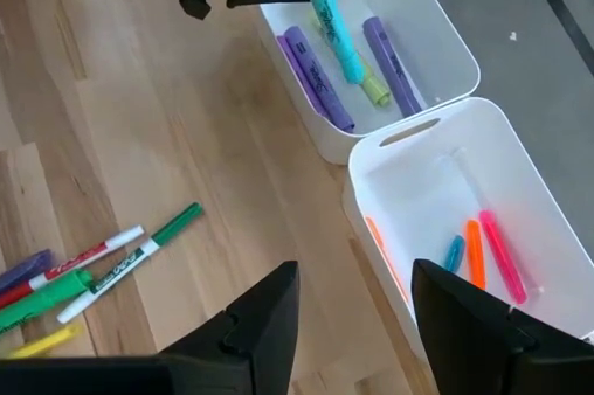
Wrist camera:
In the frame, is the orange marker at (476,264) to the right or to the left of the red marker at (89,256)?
right

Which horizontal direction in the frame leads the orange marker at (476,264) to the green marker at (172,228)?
left

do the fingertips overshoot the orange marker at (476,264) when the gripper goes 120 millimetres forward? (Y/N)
N

